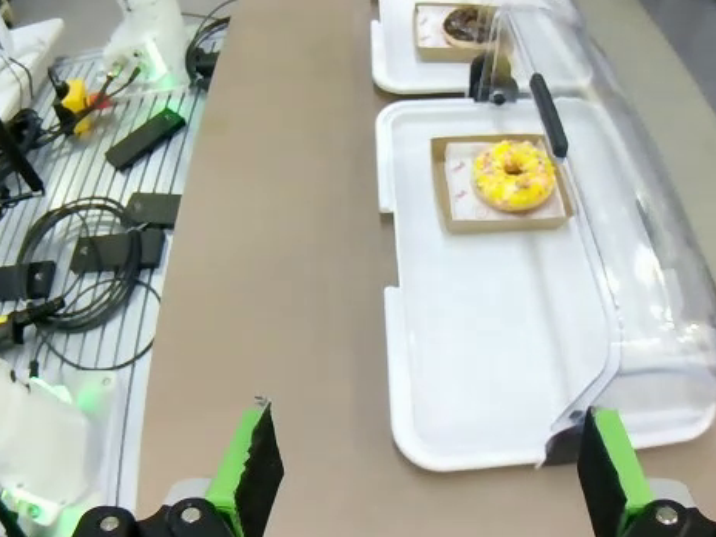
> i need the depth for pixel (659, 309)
Pixel (659, 309) sits about 33.3 centimetres away.
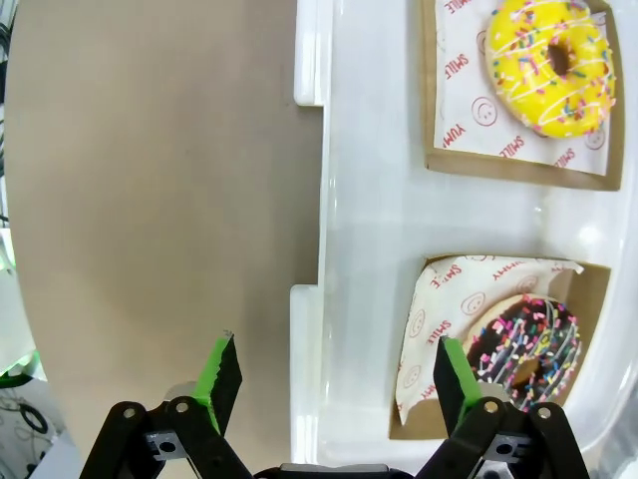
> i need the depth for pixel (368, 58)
Pixel (368, 58) sits about 18.3 centimetres away.
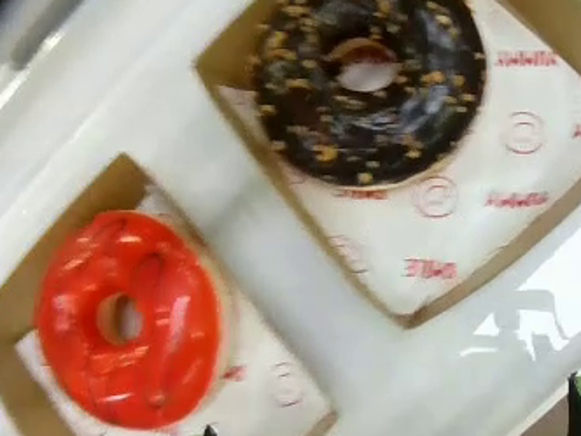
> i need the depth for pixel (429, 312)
Pixel (429, 312) sits about 23.1 centimetres away.
